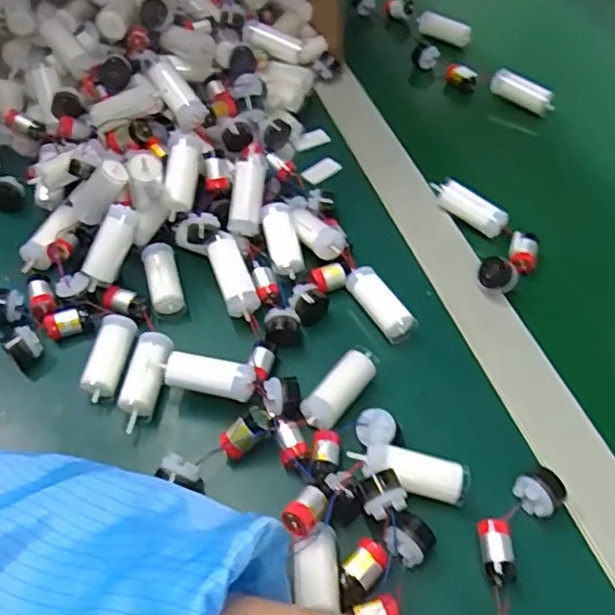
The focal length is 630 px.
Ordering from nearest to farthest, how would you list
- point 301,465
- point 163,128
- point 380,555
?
1. point 380,555
2. point 301,465
3. point 163,128

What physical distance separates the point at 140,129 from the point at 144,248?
8.1 cm

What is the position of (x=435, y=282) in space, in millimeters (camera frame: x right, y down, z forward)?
(88, -17, 436)

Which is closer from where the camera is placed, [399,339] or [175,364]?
[175,364]

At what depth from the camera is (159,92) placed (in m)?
0.421

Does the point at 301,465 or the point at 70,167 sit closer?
the point at 301,465

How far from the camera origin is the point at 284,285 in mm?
417

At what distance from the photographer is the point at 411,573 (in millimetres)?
309

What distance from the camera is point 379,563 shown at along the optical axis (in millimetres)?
304

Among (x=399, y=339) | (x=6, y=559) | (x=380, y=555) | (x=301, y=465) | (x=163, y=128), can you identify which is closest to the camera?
(x=6, y=559)

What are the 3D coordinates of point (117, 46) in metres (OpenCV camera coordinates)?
(-0.138, -0.190, 0.460)

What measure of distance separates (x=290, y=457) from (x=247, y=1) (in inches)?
15.69

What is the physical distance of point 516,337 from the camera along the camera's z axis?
0.403 metres

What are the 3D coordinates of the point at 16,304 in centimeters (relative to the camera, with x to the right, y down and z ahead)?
(-18.6, -0.2, 40.5)

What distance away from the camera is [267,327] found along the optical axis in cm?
38.9

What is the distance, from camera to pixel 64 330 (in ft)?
1.310

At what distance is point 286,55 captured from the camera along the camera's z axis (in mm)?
527

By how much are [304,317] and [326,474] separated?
0.361 feet

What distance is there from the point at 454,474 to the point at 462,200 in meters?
0.213

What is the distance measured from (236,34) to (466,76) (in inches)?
8.05

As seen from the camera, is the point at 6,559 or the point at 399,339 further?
the point at 399,339

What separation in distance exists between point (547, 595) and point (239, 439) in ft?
0.560

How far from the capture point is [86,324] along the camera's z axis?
1.331 ft
